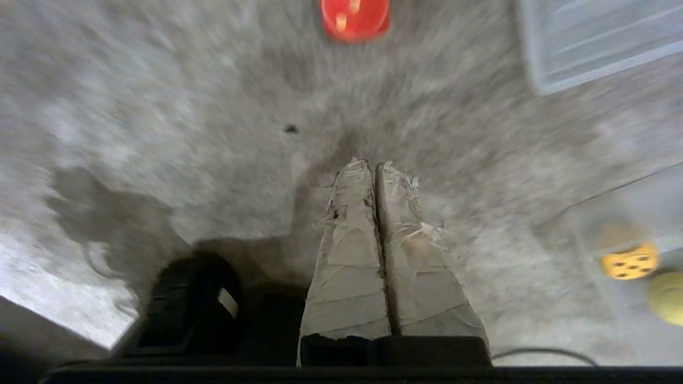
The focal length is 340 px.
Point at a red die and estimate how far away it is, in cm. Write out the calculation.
Position in the image: (355, 16)
Opposite edges: (323, 21), (389, 21)
Size in pixels = 389 − 323 = 66 px
Actual size ≈ 4.8 cm
Depth = focal length × actual size / size in pixels = 340 × 4.8 / 66 = 24.7 cm
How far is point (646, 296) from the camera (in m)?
0.47
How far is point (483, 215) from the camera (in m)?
0.41
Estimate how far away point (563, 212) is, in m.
0.39
